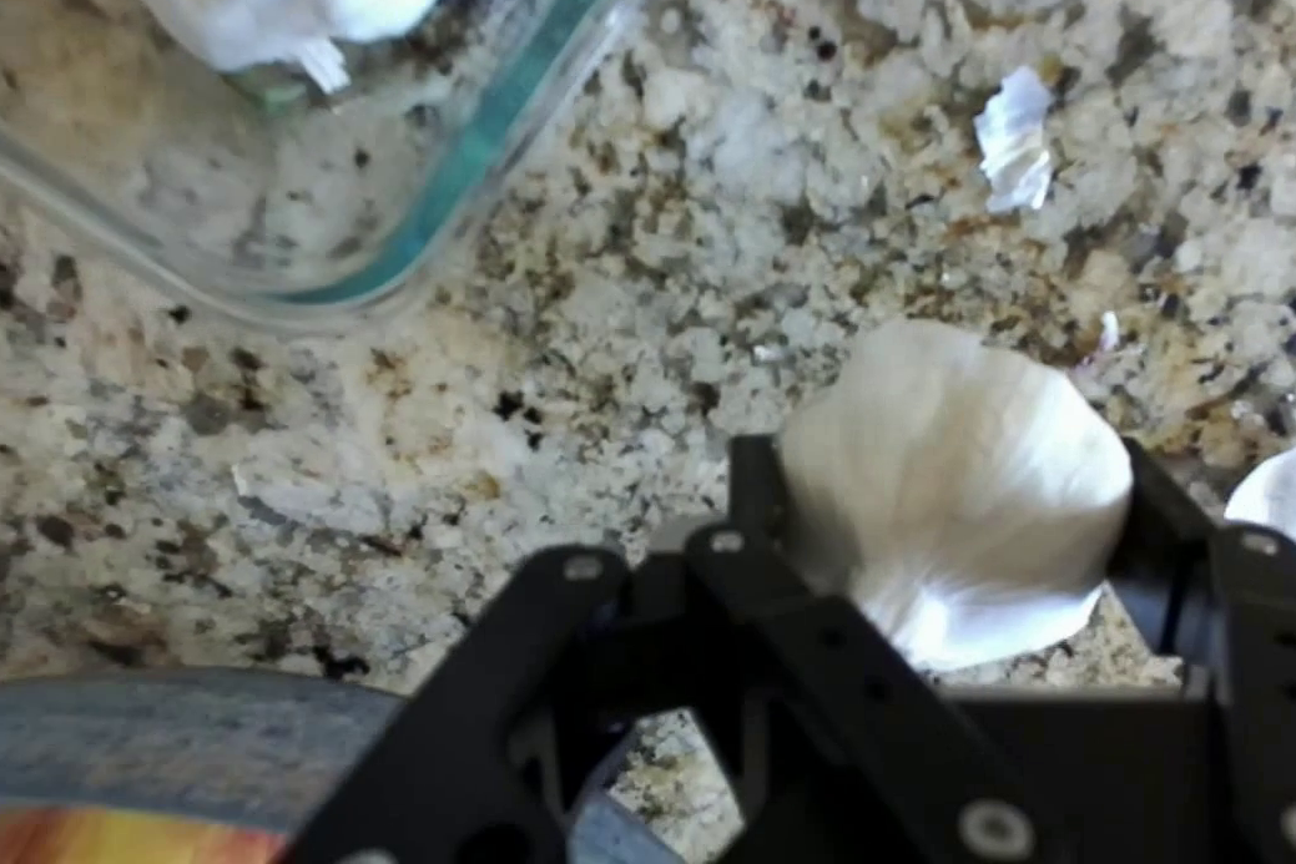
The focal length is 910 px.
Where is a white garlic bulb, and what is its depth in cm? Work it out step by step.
Position in the image: (956, 463)
Opposite edges: (827, 390), (1094, 604)
Apparent size = √((1094 − 827)² + (604 − 390)²) = 342 px
Real size ≈ 5.7 cm
Distance from the camera = focal length × real size ÷ apparent size = 910 × 5.7 ÷ 342 = 15.2 cm
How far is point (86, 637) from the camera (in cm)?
24.2
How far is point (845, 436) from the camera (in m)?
0.155
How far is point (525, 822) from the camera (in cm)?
8.0
